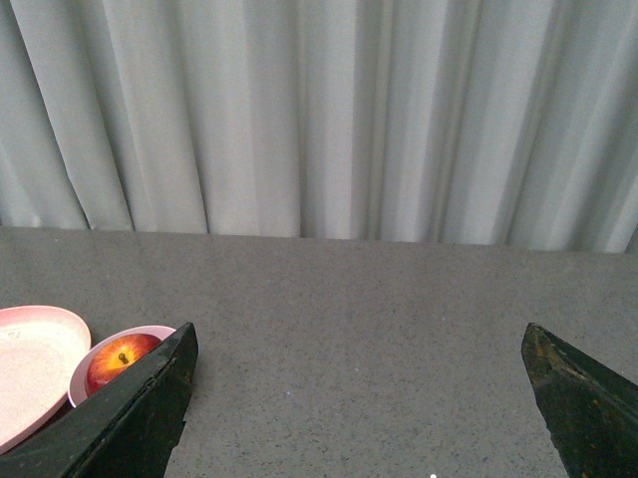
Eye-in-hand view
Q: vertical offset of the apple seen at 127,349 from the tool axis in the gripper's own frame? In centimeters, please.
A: Shift 23.2 cm down.
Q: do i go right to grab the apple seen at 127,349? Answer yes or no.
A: No.
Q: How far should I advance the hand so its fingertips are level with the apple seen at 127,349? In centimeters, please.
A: The apple seen at 127,349 is 22.6 cm ahead.
